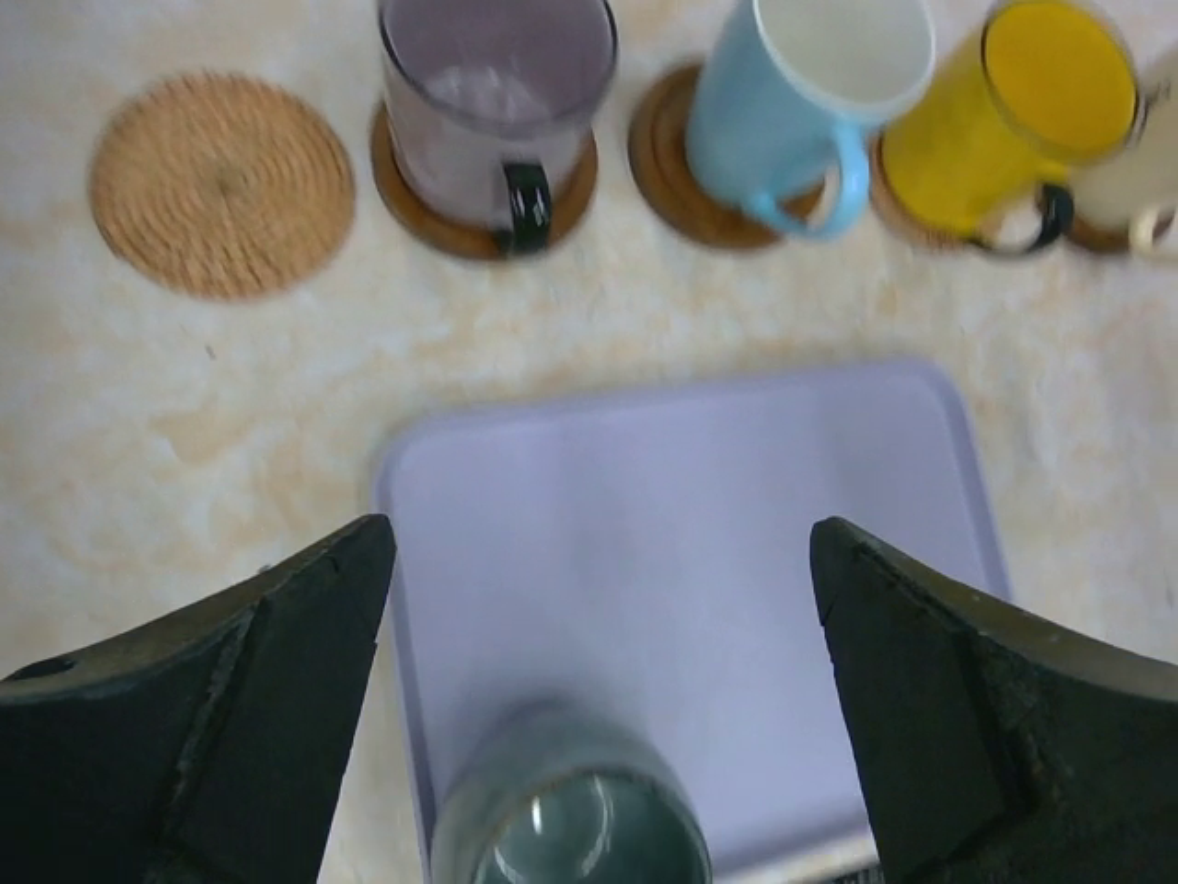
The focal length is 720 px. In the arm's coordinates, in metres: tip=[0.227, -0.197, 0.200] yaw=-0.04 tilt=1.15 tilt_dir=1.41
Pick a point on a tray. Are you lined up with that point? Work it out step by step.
Tray: pixel (602, 551)
Going straight down, the gripper lands at: (505, 587)
Gap right in the picture: about 0.043 m
Gap up in the picture: about 0.017 m
Picture right, in the arm's axes = (cos(yaw), sin(yaw)) = (cos(-0.04), sin(-0.04)) = (0.999, -0.040)
Picture up, in the arm's axes = (-sin(yaw), cos(yaw)) = (0.040, 0.999)
Move = gap right * picture right + gap up * picture up = 0.043 * (0.999, -0.040) + 0.017 * (0.040, 0.999) = (0.044, 0.015) m
Target = tip + move = (0.227, -0.197) + (0.044, 0.015) = (0.271, -0.182) m
Distance to move = sqrt(0.044^2 + 0.015^2) = 0.046 m
Lined up (within 0.02 m)? 0.046 >= 0.02, so no
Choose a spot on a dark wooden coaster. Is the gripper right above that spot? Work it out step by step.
Dark wooden coaster: pixel (464, 240)
Going straight down, the gripper lands at: (505, 587)
Gap right in the picture: about -0.027 m
Gap up in the picture: about 0.156 m
Picture right, in the arm's axes = (cos(yaw), sin(yaw)) = (cos(-0.04), sin(-0.04)) = (0.999, -0.040)
Picture up, in the arm's axes = (-sin(yaw), cos(yaw)) = (0.040, 0.999)
Move = gap right * picture right + gap up * picture up = -0.027 * (0.999, -0.040) + 0.156 * (0.040, 0.999) = (-0.021, 0.157) m
Target = tip + move = (0.227, -0.197) + (-0.021, 0.157) = (0.206, -0.040) m
Distance to move = sqrt((-0.021)^2 + 0.157^2) = 0.158 m
Lined up (within 0.02 m)? 0.158 >= 0.02, so no
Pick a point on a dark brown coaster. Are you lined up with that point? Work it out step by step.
Dark brown coaster: pixel (659, 170)
Going straight down, the gripper lands at: (505, 587)
Gap right in the picture: about 0.069 m
Gap up in the picture: about 0.208 m
Picture right, in the arm's axes = (cos(yaw), sin(yaw)) = (cos(-0.04), sin(-0.04)) = (0.999, -0.040)
Picture up, in the arm's axes = (-sin(yaw), cos(yaw)) = (0.040, 0.999)
Move = gap right * picture right + gap up * picture up = 0.069 * (0.999, -0.040) + 0.208 * (0.040, 0.999) = (0.077, 0.205) m
Target = tip + move = (0.227, -0.197) + (0.077, 0.205) = (0.304, 0.008) m
Distance to move = sqrt(0.077^2 + 0.205^2) = 0.219 m
Lined up (within 0.02 m)? 0.219 >= 0.02, so no
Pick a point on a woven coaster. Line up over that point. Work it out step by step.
Woven coaster: pixel (223, 188)
Going straight down, the gripper lands at: (505, 587)
Gap right in the picture: about -0.133 m
Gap up in the picture: about 0.169 m
Picture right, in the arm's axes = (cos(yaw), sin(yaw)) = (cos(-0.04), sin(-0.04)) = (0.999, -0.040)
Picture up, in the arm's axes = (-sin(yaw), cos(yaw)) = (0.040, 0.999)
Move = gap right * picture right + gap up * picture up = -0.133 * (0.999, -0.040) + 0.169 * (0.040, 0.999) = (-0.126, 0.174) m
Target = tip + move = (0.227, -0.197) + (-0.126, 0.174) = (0.101, -0.023) m
Distance to move = sqrt((-0.126)^2 + 0.174^2) = 0.215 m
Lined up before moving (within 0.02 m)? 0.215 >= 0.02, so no
